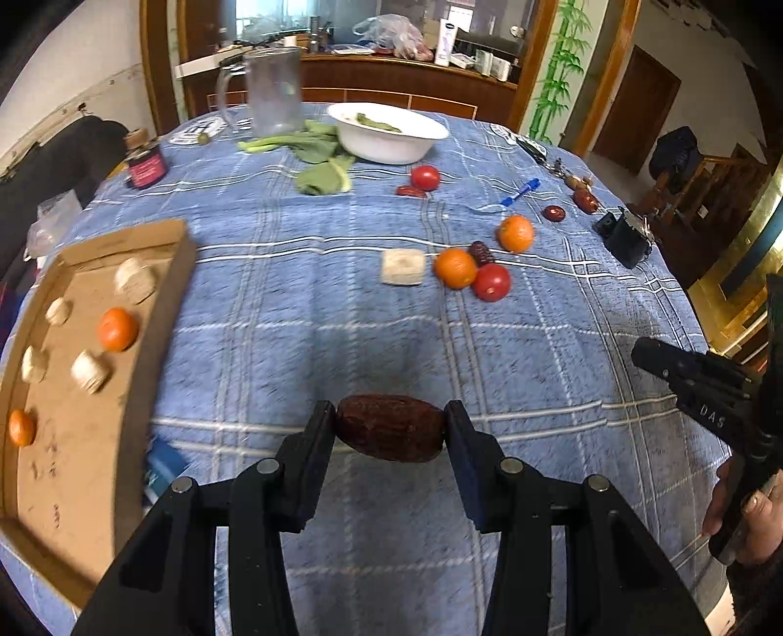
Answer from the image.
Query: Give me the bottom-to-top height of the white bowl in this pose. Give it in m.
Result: 0.053
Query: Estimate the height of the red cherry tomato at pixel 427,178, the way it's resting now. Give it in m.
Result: 0.022
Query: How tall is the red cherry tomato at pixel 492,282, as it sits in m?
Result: 0.022
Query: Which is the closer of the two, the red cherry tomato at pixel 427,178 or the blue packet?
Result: blue packet
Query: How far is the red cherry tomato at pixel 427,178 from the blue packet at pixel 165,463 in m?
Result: 0.340
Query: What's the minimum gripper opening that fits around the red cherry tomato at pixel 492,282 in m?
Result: 0.028
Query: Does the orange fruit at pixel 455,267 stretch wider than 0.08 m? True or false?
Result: false
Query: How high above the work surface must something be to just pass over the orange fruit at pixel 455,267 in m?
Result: 0.025
